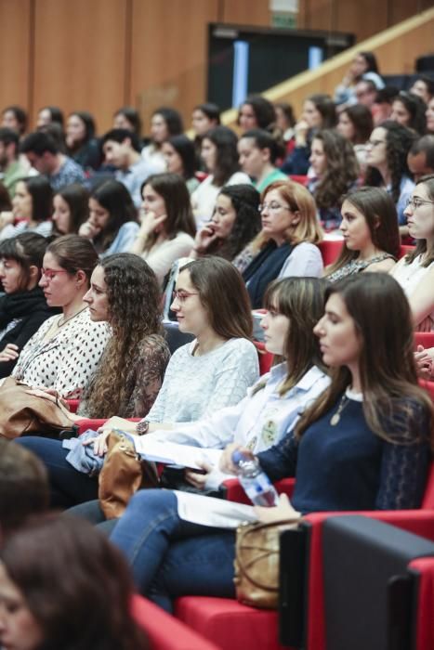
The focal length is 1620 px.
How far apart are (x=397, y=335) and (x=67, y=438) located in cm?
168

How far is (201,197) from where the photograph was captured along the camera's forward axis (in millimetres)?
9613

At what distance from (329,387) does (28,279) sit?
3.11 meters

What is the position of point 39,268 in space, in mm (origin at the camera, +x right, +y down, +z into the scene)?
(-757, -240, 6921)

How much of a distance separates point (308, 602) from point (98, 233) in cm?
511

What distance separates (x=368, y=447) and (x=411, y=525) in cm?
21

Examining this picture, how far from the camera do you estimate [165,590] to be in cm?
376

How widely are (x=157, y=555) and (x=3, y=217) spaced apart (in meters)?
5.88

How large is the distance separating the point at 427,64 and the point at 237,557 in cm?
1212

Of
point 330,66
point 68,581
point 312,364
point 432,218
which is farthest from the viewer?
point 330,66

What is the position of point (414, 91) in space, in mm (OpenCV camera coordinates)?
(1436, -1704, 11828)

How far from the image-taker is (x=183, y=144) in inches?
400

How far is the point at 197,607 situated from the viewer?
11.8 ft

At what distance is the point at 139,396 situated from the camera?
5339 mm

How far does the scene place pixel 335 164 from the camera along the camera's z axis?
8.80m

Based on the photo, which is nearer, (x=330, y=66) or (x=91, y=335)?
(x=91, y=335)

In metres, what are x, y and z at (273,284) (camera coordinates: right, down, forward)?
(0.16, -0.11, 4.46)

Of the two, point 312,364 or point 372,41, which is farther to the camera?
point 372,41

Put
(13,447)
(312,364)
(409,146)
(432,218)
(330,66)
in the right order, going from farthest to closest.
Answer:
1. (330,66)
2. (409,146)
3. (432,218)
4. (312,364)
5. (13,447)

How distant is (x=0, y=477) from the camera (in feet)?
9.89

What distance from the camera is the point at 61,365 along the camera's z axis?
230 inches

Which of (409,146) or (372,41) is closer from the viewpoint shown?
(409,146)

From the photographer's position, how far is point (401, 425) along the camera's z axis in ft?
11.8
